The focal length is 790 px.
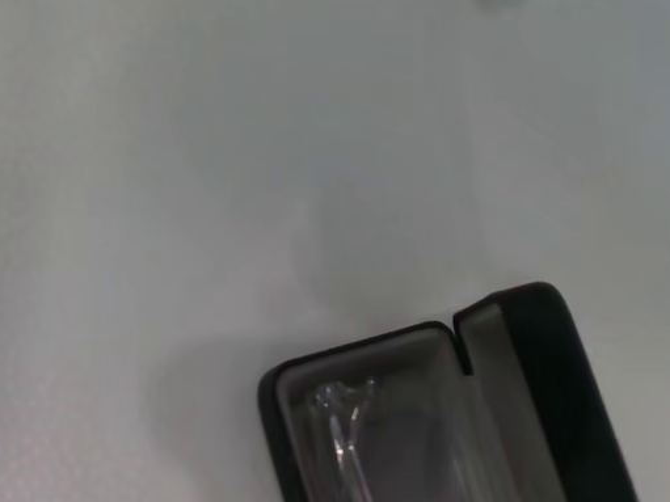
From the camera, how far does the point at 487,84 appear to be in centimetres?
29.4

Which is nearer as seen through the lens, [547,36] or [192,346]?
[192,346]

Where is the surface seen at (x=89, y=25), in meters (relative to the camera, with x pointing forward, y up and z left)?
(0.231, 0.065, 0.071)

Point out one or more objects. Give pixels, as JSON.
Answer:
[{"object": "clear glasses", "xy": [349, 454]}, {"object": "raised lid", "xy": [559, 383]}]

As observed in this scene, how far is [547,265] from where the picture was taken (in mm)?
284

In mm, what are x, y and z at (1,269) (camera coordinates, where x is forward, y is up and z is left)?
(202, -5, 84)

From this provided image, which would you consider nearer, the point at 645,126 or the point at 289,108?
the point at 289,108

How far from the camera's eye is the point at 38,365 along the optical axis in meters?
0.20

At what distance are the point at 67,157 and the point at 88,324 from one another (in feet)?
0.15

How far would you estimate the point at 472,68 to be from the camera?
29.3cm

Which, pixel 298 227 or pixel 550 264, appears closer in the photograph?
pixel 298 227

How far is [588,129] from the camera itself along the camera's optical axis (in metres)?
0.31

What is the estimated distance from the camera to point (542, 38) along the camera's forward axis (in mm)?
313

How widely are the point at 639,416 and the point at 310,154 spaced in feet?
0.49

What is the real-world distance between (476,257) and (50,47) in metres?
0.15

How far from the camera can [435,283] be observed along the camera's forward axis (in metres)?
0.26

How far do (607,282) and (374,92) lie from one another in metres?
0.11

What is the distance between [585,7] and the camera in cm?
33.0
